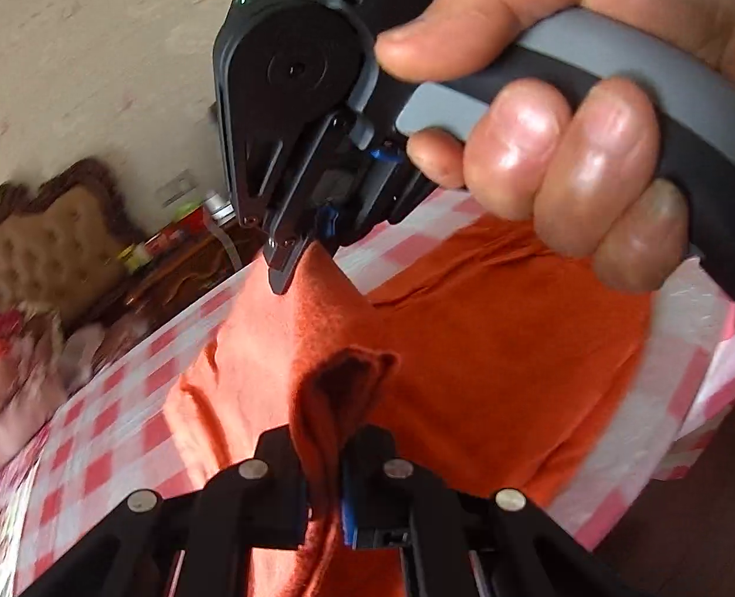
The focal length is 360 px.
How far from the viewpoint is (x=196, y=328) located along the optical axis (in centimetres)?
46.8

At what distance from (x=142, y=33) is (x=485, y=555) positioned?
187.1 cm

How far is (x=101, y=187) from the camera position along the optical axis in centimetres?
113.5

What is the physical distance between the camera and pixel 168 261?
1.099 metres

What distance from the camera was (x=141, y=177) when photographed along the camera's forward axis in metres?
1.273

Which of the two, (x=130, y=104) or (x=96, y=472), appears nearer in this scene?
(x=96, y=472)

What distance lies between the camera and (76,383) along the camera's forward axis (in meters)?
0.889

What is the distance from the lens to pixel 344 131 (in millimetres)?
110

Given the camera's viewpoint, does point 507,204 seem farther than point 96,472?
No

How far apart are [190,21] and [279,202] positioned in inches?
68.63

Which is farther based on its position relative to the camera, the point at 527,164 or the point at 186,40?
the point at 186,40

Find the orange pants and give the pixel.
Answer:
[477, 371]

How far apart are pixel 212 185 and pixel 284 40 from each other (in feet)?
5.194

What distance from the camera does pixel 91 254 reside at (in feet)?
3.859

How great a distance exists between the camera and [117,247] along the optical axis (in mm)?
1230

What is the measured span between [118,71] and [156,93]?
231 mm

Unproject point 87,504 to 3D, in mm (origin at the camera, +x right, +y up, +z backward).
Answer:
(-289, -219, -248)

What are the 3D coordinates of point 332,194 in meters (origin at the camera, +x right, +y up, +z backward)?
(-0.015, 0.046, -0.157)
